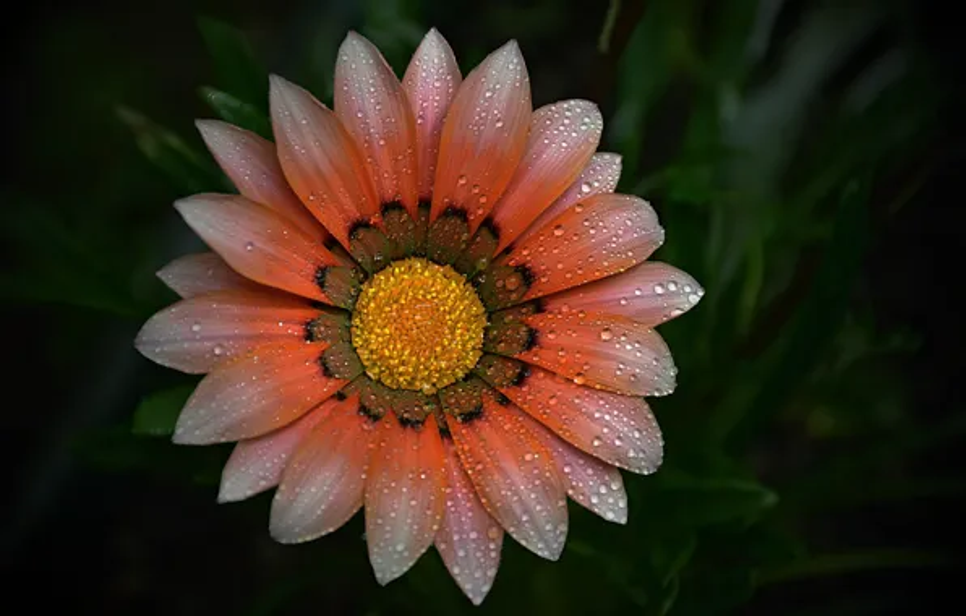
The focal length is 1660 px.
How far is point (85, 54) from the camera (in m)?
0.34
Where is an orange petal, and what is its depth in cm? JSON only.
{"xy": [483, 136], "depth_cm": 21.5}
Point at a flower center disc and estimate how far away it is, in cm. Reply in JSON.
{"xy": [418, 326], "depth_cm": 23.3}
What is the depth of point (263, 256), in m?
0.21
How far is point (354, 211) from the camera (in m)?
0.22
